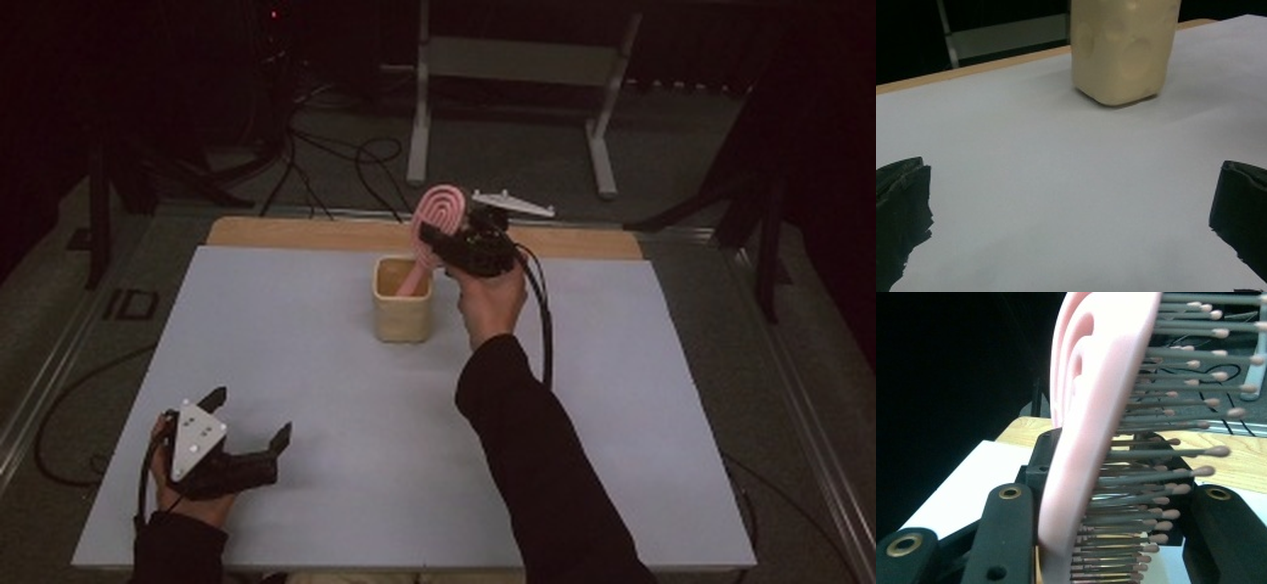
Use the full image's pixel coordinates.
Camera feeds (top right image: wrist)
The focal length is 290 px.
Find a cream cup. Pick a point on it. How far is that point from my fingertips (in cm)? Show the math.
Where the fingertips would meet: pixel (1067, 178), depth ≈ 11.4 cm
Cream cup: pixel (1122, 50), depth ≈ 26.0 cm
Ahead = object depth - fingertip depth = 26.0 - 11.4 = 14.6 cm
Right of the fingertips ≈ 6.3 cm
Down from the fingertips ≈ -10.5 cm
Distance = sqrt(ahead^2 + right^2 + down^2) = sqrt(14.6^2 + 6.3^2 + (-10.5)^2) = 19.1 cm
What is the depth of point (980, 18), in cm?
159.7
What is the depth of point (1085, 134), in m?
0.265
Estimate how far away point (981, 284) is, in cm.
15.5
